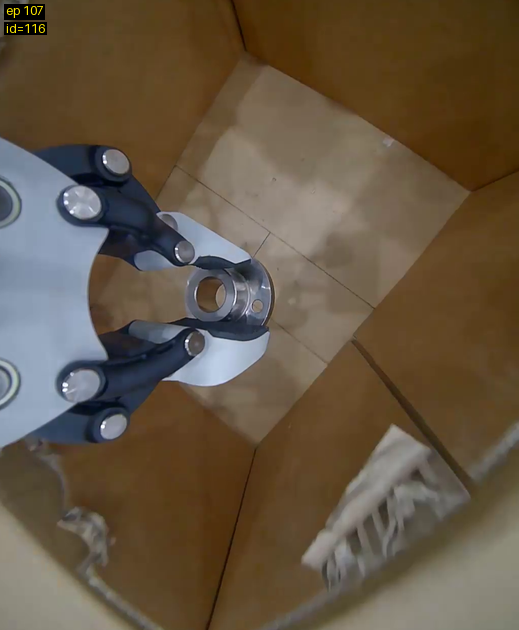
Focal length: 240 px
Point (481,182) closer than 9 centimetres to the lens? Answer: No.
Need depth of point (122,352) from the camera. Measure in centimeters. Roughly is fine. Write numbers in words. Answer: Seven centimetres.
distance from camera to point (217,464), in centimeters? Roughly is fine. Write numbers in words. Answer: Twenty-one centimetres.
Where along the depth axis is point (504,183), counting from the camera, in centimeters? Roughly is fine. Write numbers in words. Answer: Fourteen centimetres.
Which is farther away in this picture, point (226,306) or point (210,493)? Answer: Point (210,493).
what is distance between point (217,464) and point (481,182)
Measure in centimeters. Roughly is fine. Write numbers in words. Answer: Thirty centimetres.
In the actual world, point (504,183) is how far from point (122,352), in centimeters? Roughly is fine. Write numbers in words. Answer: Twenty-two centimetres.
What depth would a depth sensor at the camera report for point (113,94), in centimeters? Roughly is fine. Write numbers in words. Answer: Fourteen centimetres.
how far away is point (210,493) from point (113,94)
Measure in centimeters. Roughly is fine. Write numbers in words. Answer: Twenty-eight centimetres.
